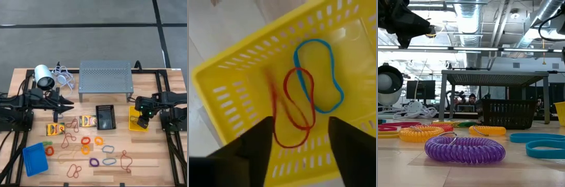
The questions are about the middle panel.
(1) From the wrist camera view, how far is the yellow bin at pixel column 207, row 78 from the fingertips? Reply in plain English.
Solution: Distance from the fingertips to the yellow bin at pixel column 207, row 78: 8.3 cm.
